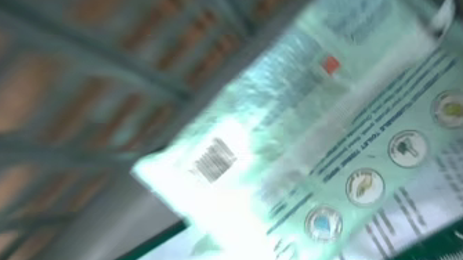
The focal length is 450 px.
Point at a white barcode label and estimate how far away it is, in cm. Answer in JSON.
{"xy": [213, 165], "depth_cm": 17.9}
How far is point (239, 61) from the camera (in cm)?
16.6
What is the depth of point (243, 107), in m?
0.171
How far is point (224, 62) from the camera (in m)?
0.165
